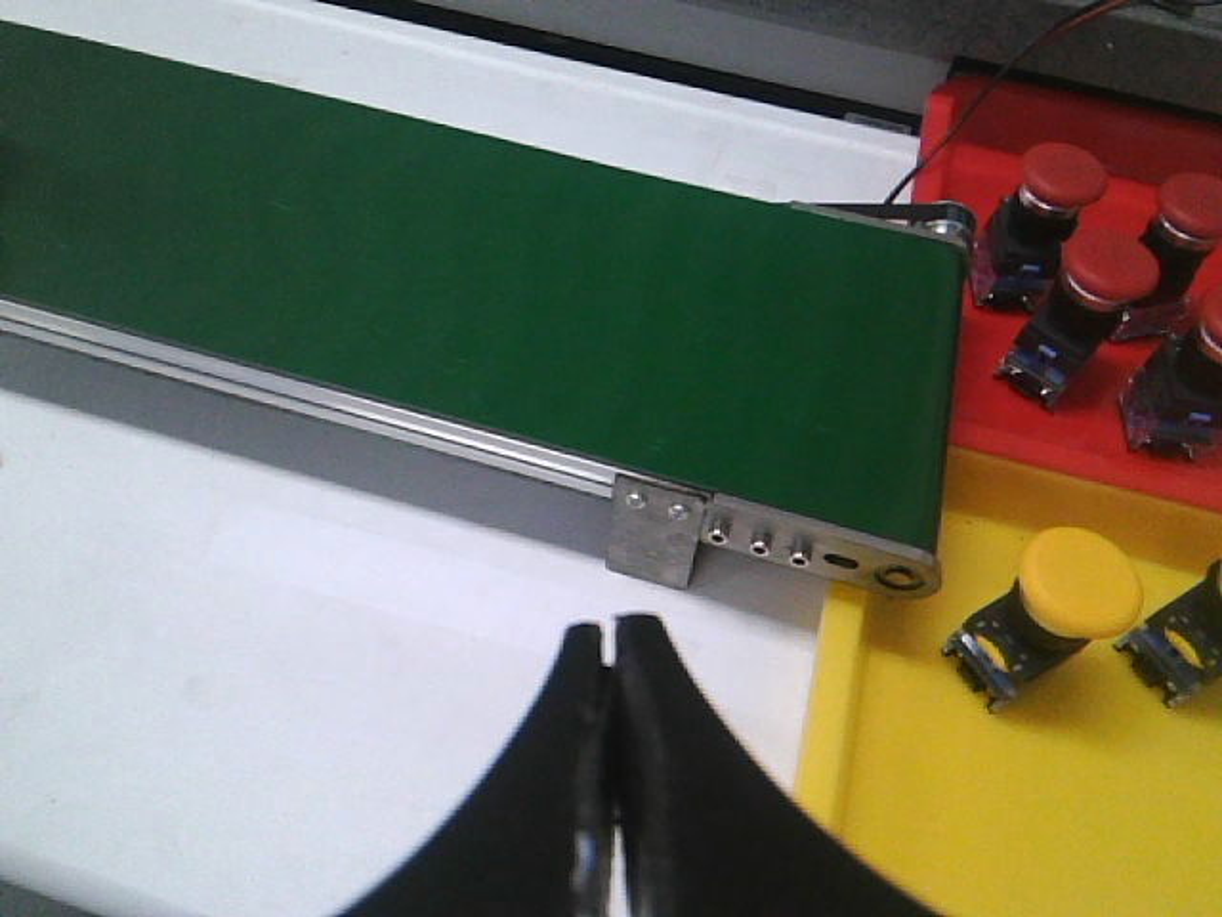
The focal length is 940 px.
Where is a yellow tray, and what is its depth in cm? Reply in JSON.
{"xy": [1066, 803], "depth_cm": 33.3}
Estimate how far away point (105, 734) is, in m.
0.33
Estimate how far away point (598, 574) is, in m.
0.38
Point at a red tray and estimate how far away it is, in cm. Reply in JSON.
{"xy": [1142, 144], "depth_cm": 50.7}
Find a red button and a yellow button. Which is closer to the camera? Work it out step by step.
Red button: at (1062, 172), depth ≈ 41.0 cm
Yellow button: at (1079, 587), depth ≈ 29.6 cm
Comparison: 29.6 < 41.0
Answer: yellow button
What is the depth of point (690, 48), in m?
0.55
